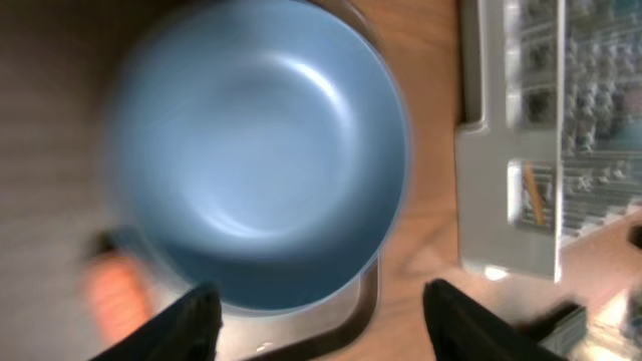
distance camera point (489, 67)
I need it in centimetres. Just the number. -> 31
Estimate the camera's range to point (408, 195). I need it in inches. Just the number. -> 13
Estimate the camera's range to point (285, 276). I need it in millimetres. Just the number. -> 246
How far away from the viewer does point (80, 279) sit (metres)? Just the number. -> 0.20
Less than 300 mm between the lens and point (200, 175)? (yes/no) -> Yes.
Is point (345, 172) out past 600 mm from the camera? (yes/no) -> No.
